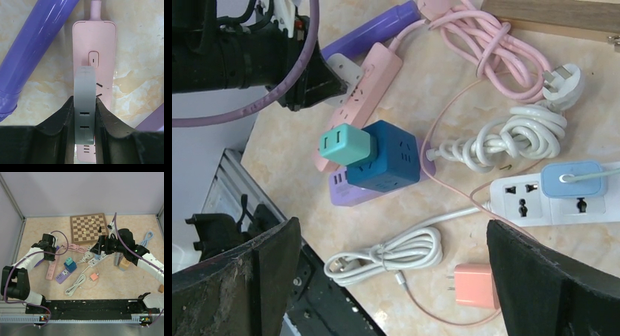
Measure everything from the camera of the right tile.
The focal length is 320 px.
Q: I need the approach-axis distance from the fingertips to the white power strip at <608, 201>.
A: About 0.076 m.
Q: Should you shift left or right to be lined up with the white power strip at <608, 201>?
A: Right, I think.
